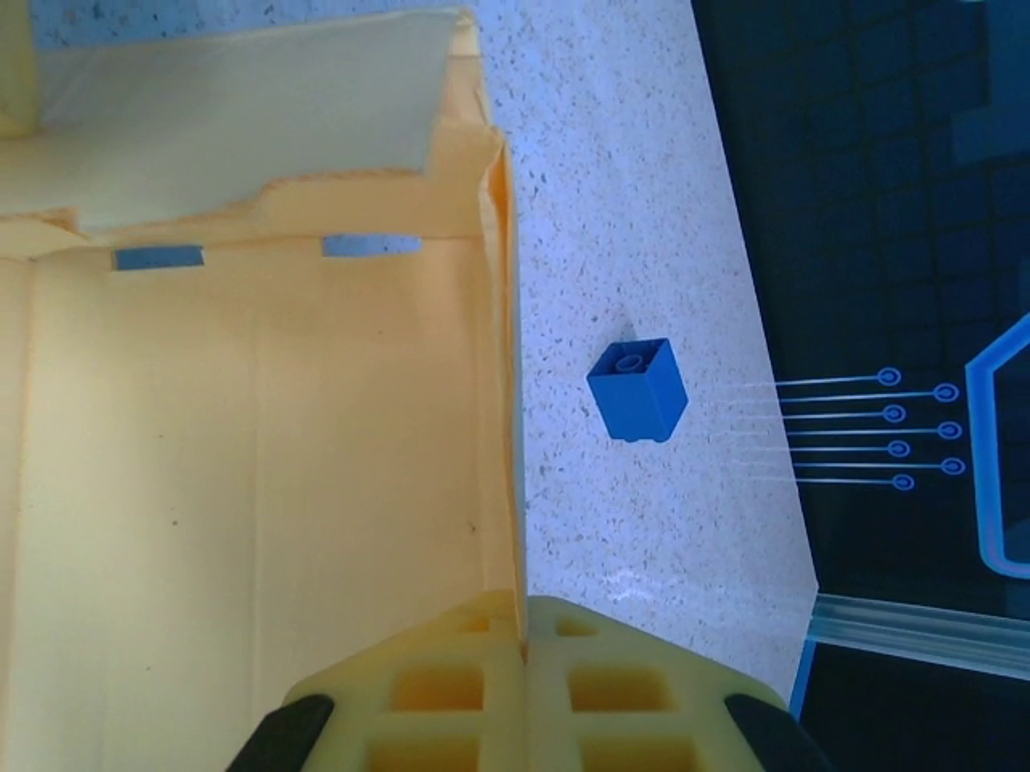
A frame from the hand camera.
Input: Suppose two copies of the paper box near <243, 481> slid sideways at the same speed in opposite directions. Which way, left or right, is the one that exits the photo last going?
Output: right
Input: Relative to the paper box near <243, 481>, is the camera's pointing error a rightward one?
Output: yes
